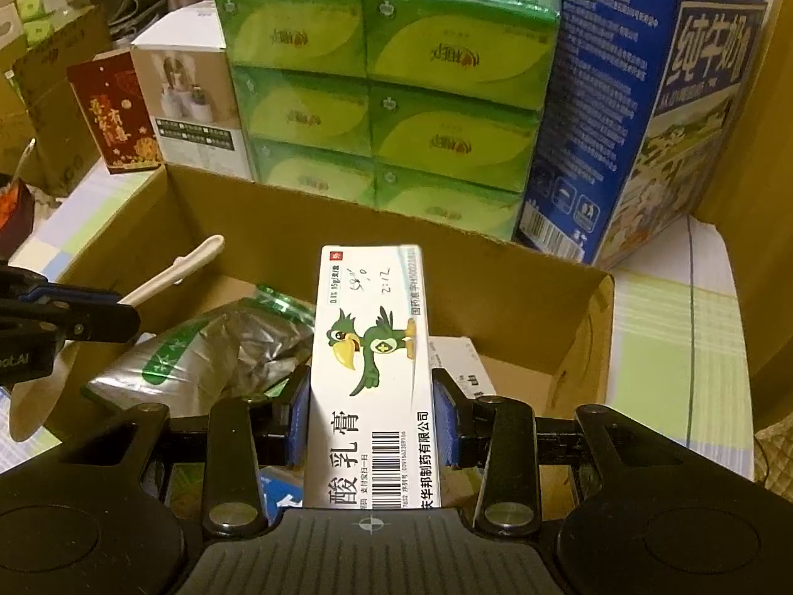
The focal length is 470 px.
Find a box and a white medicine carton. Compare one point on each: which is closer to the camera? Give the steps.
Box: at (464, 138), depth ≈ 34.7 cm
White medicine carton: at (373, 453), depth ≈ 11.4 cm
Compare the depths: 11.4 < 34.7
Closer: white medicine carton
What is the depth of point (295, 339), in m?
0.352
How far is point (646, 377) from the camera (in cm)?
33.7
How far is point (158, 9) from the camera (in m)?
1.201
